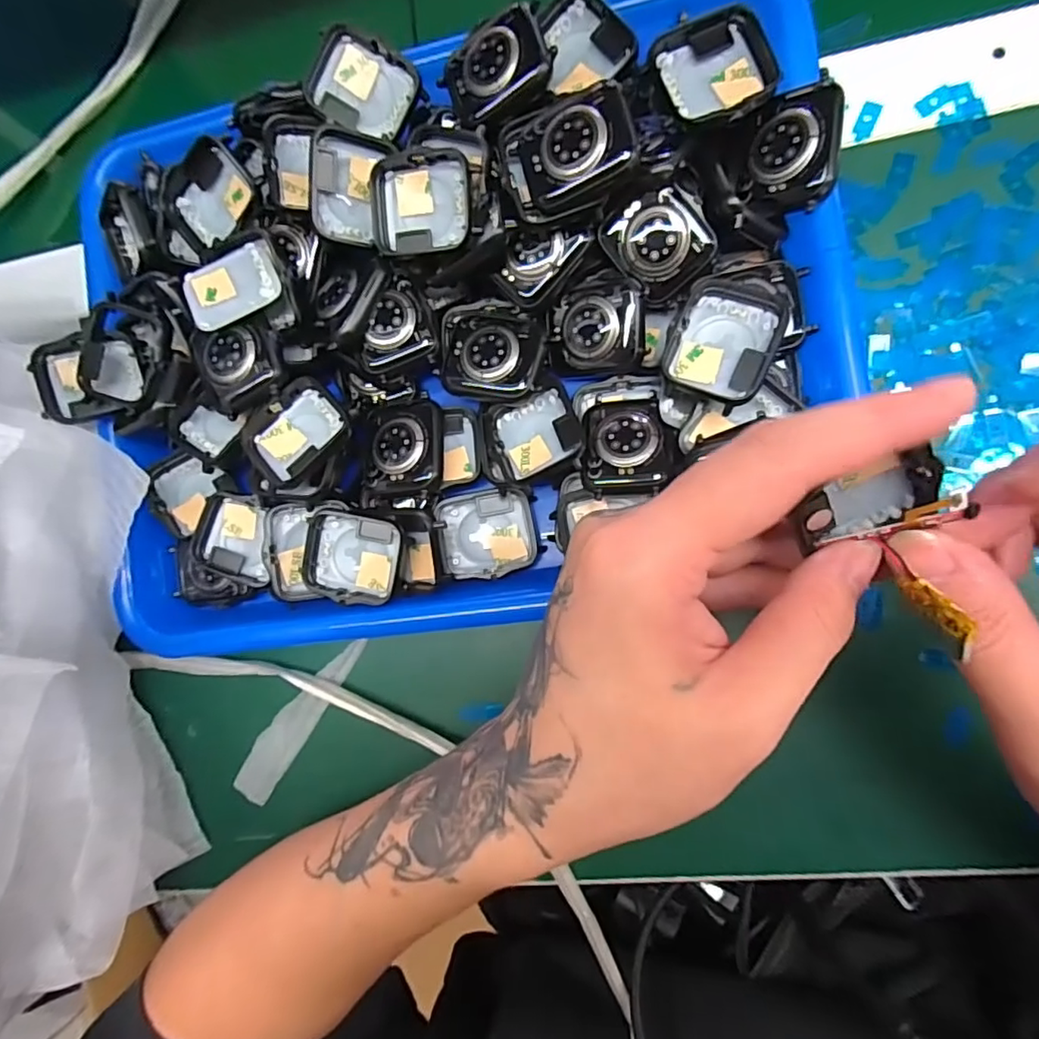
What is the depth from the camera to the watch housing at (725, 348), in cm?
22.0
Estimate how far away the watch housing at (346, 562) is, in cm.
25.2
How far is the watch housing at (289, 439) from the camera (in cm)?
24.6
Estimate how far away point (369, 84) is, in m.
0.240
